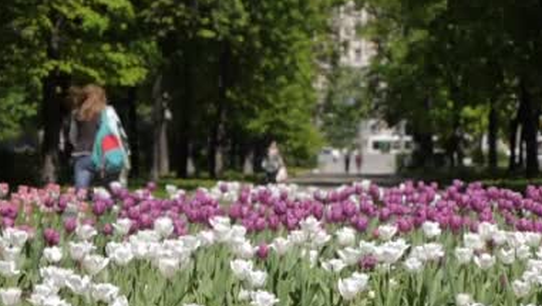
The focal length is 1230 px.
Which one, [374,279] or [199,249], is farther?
[199,249]

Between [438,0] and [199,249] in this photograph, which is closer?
[199,249]

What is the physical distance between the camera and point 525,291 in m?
5.94

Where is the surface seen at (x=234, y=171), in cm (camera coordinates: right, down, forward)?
(-183, 92, 6104)

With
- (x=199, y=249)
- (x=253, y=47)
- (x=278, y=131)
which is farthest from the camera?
(x=278, y=131)

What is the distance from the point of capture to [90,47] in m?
28.7

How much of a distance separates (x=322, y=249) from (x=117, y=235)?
4.66 ft

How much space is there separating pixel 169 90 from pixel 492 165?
1297 centimetres

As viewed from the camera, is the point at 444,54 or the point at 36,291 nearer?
the point at 36,291

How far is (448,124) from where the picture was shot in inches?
2069

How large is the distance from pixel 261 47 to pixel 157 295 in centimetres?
3879

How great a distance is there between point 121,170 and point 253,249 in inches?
308

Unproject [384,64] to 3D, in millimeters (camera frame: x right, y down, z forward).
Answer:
(4806, -3729, 51915)

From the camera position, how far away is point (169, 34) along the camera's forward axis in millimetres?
40243

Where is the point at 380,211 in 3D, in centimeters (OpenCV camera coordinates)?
(84, 44, 936)

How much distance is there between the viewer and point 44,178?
30.7m

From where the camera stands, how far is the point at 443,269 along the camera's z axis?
6885 millimetres

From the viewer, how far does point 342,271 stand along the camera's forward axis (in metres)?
7.30

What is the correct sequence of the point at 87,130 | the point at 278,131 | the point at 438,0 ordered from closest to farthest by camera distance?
the point at 87,130, the point at 438,0, the point at 278,131

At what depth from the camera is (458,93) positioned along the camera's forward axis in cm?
4298

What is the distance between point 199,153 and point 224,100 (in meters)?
20.0

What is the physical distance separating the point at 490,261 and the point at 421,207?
2589mm

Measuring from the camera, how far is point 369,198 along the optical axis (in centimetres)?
1017
